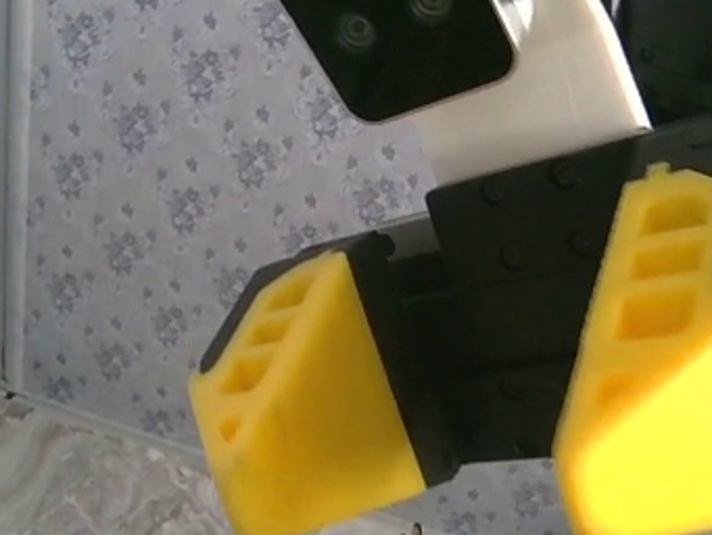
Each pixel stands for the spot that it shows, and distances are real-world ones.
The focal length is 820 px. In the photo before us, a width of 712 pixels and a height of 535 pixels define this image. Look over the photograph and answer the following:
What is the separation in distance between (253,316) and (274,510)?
0.046 m

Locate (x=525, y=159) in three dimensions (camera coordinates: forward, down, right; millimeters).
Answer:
(174, -23, 36)

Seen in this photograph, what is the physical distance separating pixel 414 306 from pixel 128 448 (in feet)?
2.234

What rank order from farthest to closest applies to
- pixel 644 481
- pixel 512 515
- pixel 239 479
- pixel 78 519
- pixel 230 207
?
pixel 512 515, pixel 230 207, pixel 78 519, pixel 239 479, pixel 644 481

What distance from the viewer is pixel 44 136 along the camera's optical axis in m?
0.794

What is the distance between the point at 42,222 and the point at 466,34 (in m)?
0.747

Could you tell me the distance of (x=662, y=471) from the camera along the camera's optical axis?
10.1cm

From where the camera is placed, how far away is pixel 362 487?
0.537 ft

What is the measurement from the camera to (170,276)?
2.708ft

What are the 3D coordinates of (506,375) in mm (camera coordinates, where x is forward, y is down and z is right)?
(187, 25, 35)

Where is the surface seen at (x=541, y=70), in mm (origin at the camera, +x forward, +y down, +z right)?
(165, -39, 37)

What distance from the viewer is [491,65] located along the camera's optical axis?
165 millimetres

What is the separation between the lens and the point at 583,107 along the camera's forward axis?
0.165 m

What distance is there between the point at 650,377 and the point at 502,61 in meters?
0.083

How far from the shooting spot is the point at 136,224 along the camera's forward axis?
2.656 ft

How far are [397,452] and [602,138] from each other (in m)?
0.079

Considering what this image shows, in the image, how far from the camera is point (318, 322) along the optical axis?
0.162m

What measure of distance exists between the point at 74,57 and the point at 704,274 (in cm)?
73.3

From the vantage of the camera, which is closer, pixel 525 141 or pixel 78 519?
pixel 525 141

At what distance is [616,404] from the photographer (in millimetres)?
101

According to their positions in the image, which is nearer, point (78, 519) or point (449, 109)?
point (449, 109)

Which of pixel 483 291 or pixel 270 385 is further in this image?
pixel 483 291

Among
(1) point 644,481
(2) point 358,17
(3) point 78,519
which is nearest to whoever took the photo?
(1) point 644,481
